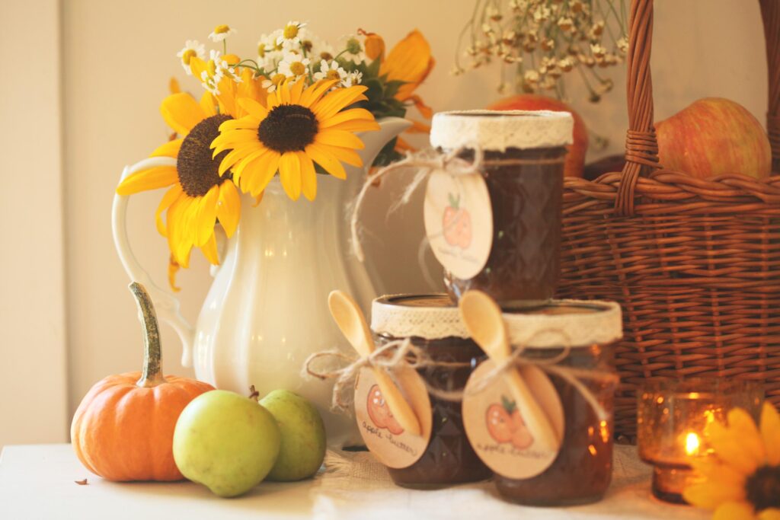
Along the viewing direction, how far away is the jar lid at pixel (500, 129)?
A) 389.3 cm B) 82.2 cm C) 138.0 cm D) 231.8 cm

B

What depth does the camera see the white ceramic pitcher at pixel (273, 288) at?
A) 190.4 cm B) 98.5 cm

B

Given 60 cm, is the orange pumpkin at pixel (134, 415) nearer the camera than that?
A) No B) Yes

A

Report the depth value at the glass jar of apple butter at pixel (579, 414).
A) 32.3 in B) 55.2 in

A

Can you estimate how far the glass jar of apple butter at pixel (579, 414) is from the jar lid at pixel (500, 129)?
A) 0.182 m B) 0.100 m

A

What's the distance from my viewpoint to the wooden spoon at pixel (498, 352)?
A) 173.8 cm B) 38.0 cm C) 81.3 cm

C

